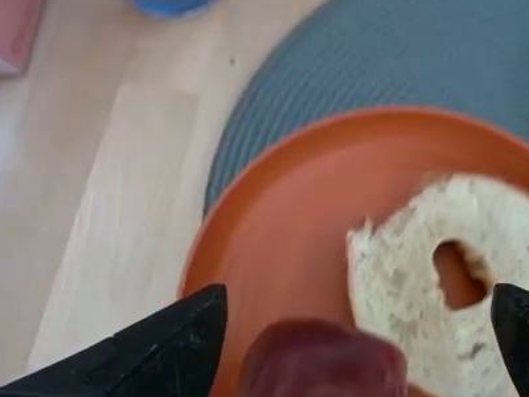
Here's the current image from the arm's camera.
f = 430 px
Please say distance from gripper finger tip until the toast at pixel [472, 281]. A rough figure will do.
4 inches
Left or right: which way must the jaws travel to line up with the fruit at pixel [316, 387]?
left
